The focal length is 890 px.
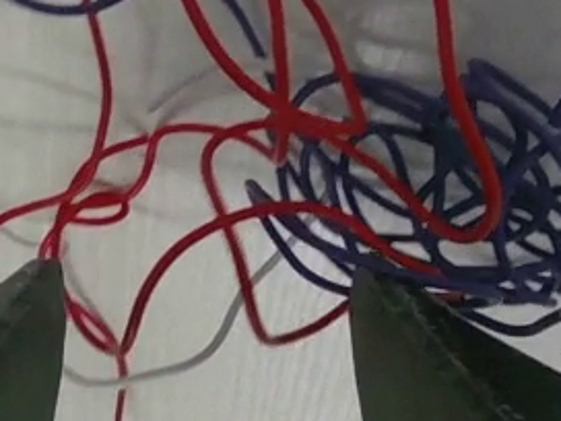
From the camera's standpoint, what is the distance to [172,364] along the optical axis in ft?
0.741

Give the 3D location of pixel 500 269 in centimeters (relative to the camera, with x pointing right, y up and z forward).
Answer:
(4.2, -1.1, 17.7)

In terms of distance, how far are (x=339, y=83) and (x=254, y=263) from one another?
52mm

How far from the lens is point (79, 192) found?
195mm

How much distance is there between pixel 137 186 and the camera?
0.622ft

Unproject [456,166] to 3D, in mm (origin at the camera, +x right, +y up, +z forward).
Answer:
(31, 9, 163)

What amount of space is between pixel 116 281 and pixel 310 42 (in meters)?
0.085

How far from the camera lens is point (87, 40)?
0.551ft

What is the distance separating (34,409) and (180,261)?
9.1 centimetres

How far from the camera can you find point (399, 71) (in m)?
0.156

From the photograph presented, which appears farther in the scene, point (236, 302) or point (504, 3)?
point (236, 302)

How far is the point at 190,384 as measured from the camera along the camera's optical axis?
0.753ft

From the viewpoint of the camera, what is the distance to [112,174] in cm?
18.9

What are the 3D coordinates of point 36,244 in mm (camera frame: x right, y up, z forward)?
(-60, -8, 210)

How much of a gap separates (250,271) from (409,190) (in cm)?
4.6

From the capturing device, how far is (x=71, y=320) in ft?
0.740

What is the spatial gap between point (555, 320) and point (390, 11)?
75mm

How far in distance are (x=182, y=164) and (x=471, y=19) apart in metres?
0.067

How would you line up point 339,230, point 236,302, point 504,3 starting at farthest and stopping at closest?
point 236,302, point 339,230, point 504,3

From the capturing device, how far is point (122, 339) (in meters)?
0.224

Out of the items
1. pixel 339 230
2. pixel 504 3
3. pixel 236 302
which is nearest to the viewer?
pixel 504 3

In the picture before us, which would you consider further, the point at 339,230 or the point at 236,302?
the point at 236,302
